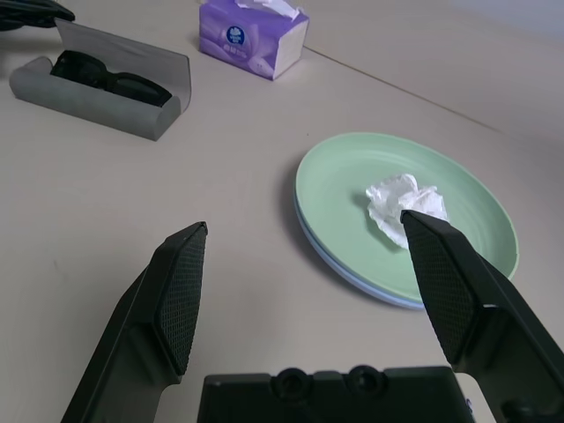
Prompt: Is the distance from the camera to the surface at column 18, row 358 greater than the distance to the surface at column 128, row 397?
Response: Yes.

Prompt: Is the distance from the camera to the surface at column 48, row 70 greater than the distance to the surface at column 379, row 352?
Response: Yes.

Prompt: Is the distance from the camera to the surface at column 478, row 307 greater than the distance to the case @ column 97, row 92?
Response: No.

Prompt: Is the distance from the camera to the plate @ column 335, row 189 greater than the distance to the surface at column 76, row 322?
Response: Yes.

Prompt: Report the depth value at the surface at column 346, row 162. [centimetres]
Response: Approx. 35.3 centimeters.

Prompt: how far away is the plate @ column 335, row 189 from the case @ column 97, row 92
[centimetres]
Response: Approx. 25.3 centimeters.

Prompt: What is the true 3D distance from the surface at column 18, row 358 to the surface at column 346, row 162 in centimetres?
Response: Approx. 30.1 centimeters.

